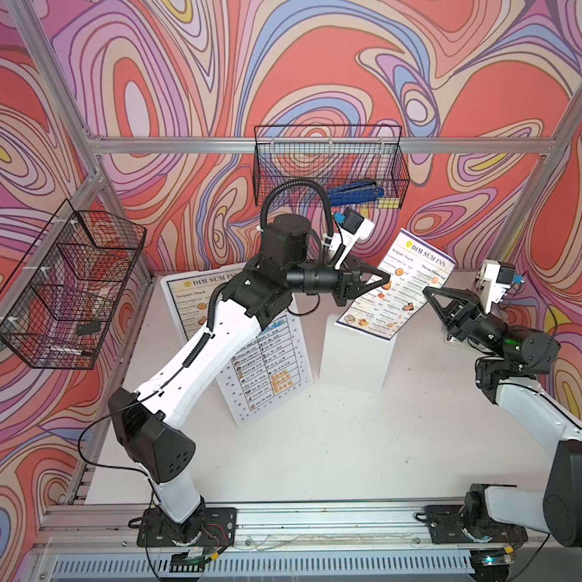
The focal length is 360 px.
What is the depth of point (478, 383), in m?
0.668
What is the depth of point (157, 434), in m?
0.417
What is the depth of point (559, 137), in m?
0.889
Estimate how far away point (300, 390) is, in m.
0.937
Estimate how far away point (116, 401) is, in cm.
44.4
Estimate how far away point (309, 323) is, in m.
0.844
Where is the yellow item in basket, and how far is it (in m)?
(384, 202), 0.855 m
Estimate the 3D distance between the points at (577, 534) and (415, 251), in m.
0.430
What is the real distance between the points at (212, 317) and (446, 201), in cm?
86.0
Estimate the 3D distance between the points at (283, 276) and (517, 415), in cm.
44.2
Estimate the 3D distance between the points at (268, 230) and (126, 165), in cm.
68.3
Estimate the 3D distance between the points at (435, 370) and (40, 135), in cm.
110.9
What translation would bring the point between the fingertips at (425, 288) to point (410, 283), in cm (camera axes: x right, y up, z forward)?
-3.4, 0.8, -1.9
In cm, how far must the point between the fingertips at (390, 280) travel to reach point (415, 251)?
6.6
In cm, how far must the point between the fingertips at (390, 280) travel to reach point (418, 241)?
8.1
